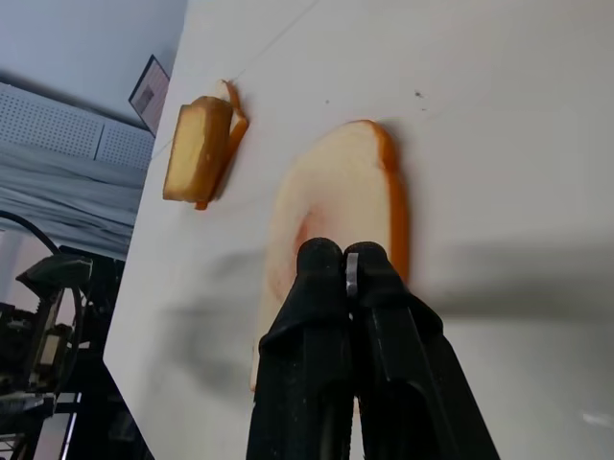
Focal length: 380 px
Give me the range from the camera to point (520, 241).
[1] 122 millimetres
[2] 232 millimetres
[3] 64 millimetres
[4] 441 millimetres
1
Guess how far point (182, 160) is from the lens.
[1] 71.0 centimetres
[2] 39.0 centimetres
2
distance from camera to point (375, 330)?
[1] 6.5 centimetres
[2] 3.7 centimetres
1
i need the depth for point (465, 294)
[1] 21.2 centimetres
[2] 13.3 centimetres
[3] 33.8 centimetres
2
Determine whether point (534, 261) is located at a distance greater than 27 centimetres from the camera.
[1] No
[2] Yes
1
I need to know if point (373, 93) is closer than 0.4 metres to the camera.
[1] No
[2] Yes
2
